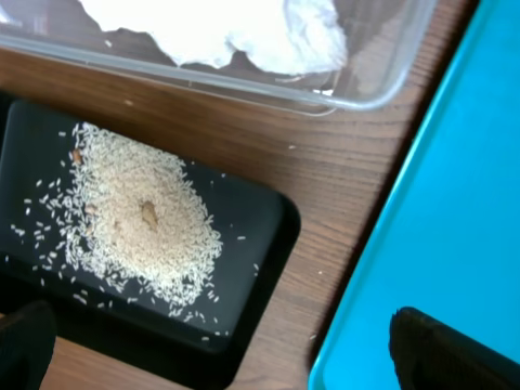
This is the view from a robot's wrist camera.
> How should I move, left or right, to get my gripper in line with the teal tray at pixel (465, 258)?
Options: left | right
right
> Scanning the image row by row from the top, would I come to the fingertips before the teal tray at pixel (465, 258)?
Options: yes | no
no
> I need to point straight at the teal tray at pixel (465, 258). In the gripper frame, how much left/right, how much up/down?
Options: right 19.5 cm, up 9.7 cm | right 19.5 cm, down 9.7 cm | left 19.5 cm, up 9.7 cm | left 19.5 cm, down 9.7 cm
right 19.5 cm, down 9.7 cm
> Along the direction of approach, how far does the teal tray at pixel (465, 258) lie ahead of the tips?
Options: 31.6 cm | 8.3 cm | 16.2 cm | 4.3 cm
16.2 cm
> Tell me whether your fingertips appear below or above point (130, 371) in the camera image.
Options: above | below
above
